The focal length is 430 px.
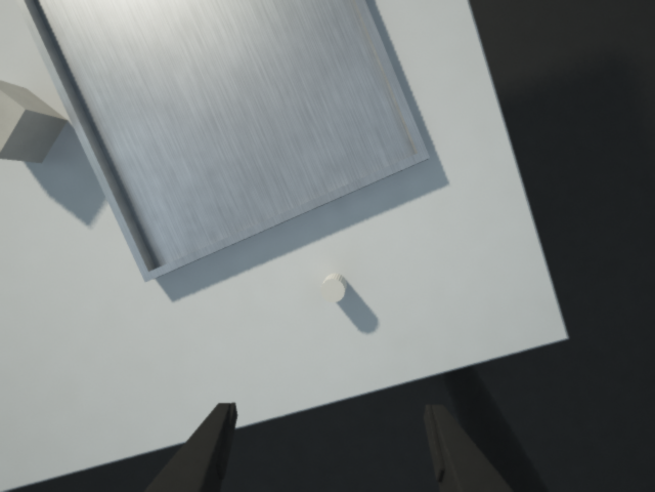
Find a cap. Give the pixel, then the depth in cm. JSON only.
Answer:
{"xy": [334, 288], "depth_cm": 33.0}

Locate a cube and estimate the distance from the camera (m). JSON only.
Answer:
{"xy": [27, 124], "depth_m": 0.329}

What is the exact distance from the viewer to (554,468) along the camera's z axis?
45.41 inches

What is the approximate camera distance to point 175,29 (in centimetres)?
34.2

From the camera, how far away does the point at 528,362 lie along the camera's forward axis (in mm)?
1129

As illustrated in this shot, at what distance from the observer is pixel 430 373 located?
0.354m

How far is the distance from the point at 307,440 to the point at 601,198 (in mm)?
1015

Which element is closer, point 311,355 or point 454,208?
point 454,208

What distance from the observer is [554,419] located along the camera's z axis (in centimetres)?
113.9

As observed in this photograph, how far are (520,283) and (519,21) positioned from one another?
96.4 cm

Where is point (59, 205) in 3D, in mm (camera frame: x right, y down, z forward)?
(-234, -35, 373)

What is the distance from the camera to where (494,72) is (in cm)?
106.0

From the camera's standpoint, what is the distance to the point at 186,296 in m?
0.369

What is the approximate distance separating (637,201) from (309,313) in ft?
3.487

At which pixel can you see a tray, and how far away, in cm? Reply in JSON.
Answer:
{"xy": [223, 113], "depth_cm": 34.5}

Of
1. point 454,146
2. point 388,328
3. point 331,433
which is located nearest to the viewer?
point 454,146

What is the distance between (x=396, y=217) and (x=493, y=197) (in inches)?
3.01

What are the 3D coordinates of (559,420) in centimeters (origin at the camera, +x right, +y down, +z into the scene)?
(61.9, 46.6, 113.8)

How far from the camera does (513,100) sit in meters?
1.063
